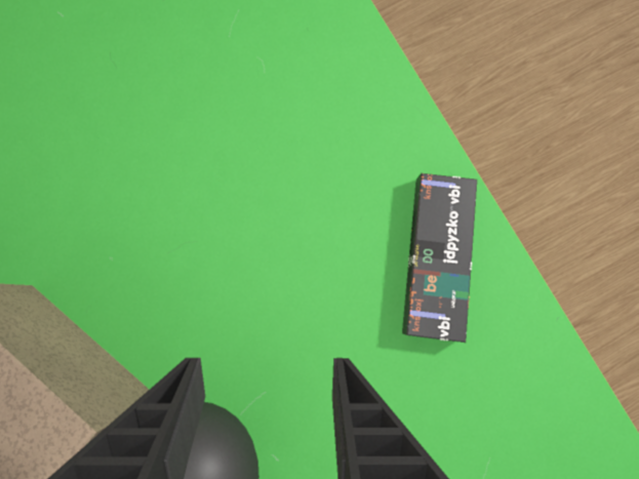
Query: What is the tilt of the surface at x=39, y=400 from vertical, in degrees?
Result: 90
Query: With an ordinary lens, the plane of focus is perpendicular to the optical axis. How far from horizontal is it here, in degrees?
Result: 8
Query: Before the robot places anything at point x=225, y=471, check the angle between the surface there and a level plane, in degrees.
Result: 50
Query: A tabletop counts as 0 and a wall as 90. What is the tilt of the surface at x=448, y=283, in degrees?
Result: 0
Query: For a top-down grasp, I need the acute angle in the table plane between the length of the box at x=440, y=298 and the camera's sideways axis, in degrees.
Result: 83
